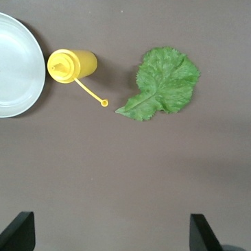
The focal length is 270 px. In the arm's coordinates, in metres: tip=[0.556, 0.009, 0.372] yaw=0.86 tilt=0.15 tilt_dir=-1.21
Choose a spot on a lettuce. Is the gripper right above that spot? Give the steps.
Lettuce: pixel (164, 84)
Spot straight below the gripper: (137, 108)
Offset right in the picture ≈ 0.050 m
Offset up in the picture ≈ 0.046 m
Picture right, in the arm's axes = (cos(yaw), sin(yaw)) = (cos(0.86), sin(0.86)) = (0.652, 0.758)
Picture up, in the arm's axes = (-sin(yaw), cos(yaw)) = (-0.758, 0.652)
Move = offset right * picture right + offset up * picture up = 0.050 * (0.652, 0.758) + 0.046 * (-0.758, 0.652) = (-0.002, 0.068) m
Target = tip + move = (0.556, 0.009) + (-0.002, 0.068) = (0.554, 0.077) m
Distance to move = sqrt((-0.002)^2 + 0.068^2) = 0.068 m
Lined up (within 0.02 m)? 0.068 >= 0.02, so no
